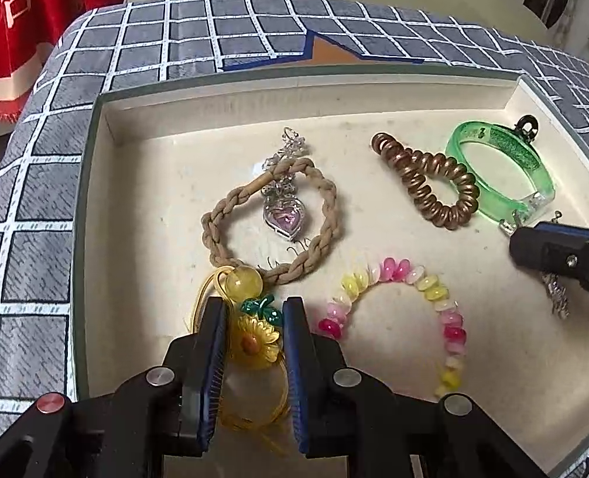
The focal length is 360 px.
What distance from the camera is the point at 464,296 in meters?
0.148

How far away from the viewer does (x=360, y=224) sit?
162mm

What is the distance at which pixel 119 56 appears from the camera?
22.6cm

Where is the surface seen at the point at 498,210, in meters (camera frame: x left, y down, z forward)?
(-0.109, -0.013, 0.169)

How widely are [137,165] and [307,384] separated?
138mm

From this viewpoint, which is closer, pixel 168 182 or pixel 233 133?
pixel 168 182

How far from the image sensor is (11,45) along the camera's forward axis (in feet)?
1.515

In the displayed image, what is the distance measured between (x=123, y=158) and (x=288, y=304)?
0.380 feet

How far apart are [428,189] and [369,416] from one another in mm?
119

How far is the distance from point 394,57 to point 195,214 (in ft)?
0.714

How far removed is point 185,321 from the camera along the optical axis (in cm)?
12.9

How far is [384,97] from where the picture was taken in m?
0.203

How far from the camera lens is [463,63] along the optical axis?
0.919 feet

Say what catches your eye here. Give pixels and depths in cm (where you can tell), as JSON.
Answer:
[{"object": "pink-and-yellow bead bracelet", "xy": [399, 301]}, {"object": "tray", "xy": [192, 107], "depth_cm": 17.1}, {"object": "checked worktop", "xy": [17, 225], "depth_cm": 13.8}, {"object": "yellow cord tie", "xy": [252, 407]}, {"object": "brown coil tie", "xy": [427, 181]}, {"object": "heart pendant", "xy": [286, 219], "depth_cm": 15.2}]

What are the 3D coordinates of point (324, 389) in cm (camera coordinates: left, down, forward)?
(-0.8, 3.5, 7.9)

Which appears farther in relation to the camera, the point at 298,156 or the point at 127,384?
the point at 298,156

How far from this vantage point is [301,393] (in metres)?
0.077

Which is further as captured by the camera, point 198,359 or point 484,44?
point 484,44
